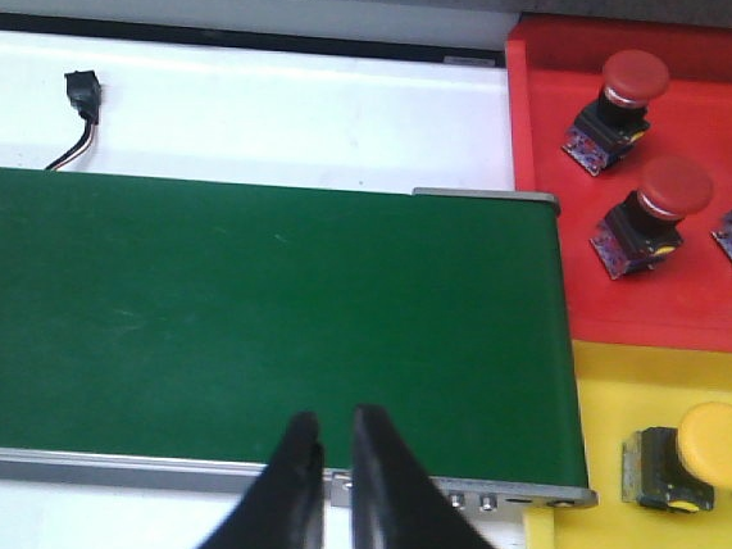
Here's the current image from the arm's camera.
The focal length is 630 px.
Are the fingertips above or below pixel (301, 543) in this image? Above.
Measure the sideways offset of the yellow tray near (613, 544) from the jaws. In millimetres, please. Right by 136 mm.
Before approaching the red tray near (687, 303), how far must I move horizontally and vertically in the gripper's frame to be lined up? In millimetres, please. Right by 208 mm, down by 74 mm.
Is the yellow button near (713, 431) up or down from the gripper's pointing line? Down.
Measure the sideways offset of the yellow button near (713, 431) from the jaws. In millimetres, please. Right by 157 mm.
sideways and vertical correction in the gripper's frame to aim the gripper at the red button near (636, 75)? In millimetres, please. Right by 170 mm, up by 56 mm.
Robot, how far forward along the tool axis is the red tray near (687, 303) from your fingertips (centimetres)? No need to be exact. Approx. 26 cm.
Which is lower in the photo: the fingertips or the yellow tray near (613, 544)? The yellow tray near (613, 544).
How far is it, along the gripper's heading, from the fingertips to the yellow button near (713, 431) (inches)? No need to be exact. Approx. 5 in.
